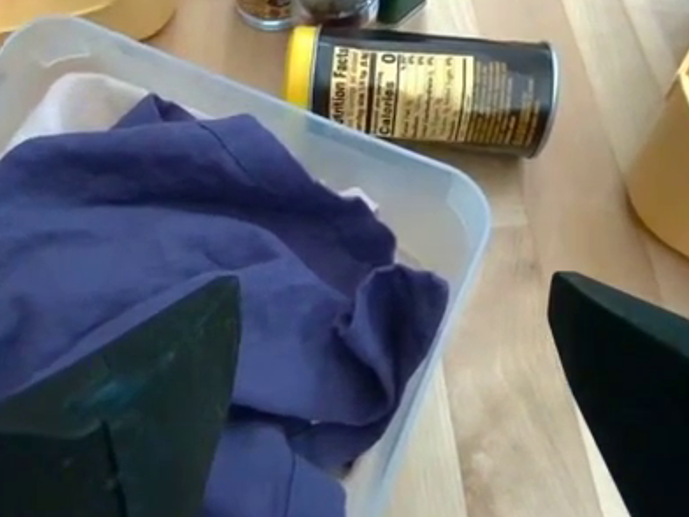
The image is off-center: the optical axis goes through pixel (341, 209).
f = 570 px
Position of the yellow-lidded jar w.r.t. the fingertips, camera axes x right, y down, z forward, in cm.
(2.7, -6.9, 11.8)
